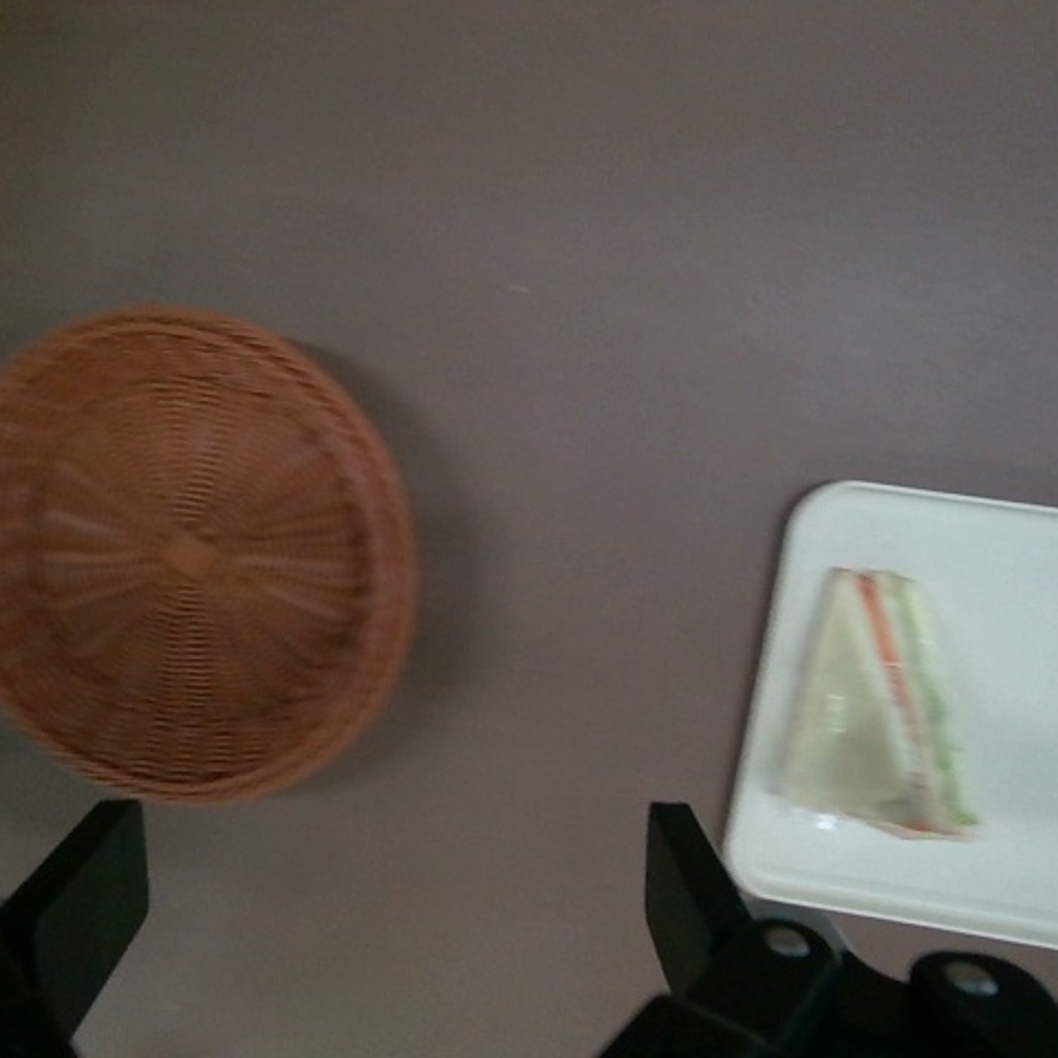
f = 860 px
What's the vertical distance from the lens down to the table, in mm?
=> 512 mm.
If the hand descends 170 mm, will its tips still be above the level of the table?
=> Yes.
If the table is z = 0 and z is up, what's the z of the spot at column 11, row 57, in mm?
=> 0 mm.
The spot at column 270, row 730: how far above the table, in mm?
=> 30 mm.
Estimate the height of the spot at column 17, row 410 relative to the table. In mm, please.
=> 40 mm.
